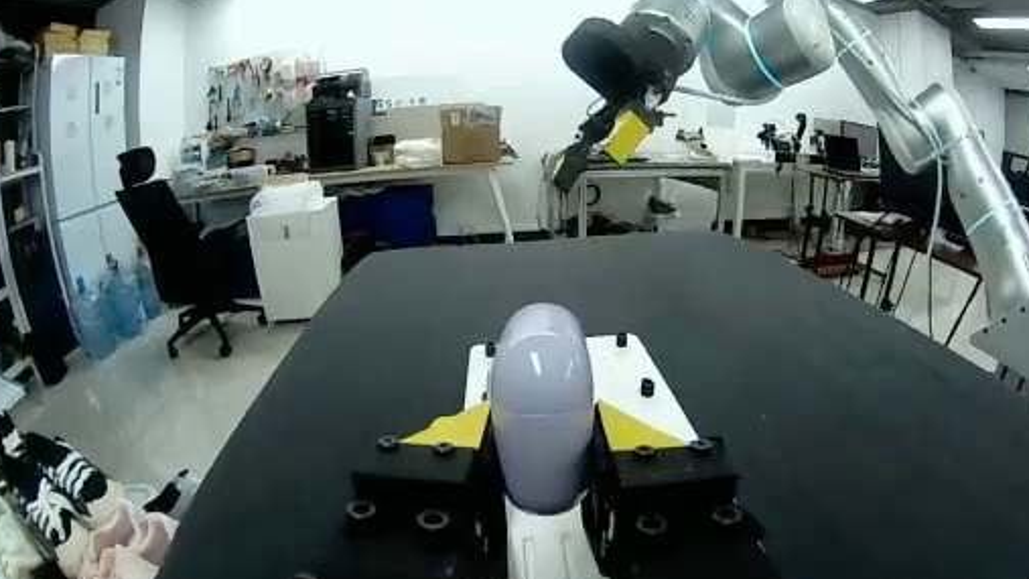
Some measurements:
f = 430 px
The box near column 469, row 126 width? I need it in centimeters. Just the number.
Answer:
34.9
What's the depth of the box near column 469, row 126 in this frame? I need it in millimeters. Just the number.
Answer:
2416
